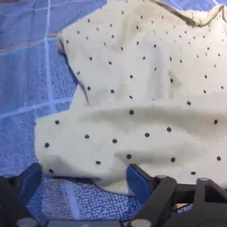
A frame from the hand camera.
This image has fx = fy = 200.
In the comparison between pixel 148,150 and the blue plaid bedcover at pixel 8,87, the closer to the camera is pixel 148,150.
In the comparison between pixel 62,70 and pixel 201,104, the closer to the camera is pixel 201,104.
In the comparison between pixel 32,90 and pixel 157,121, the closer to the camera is pixel 157,121.
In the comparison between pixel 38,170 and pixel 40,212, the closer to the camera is pixel 38,170.
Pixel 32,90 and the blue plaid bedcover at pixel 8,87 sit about 4 cm from each other.
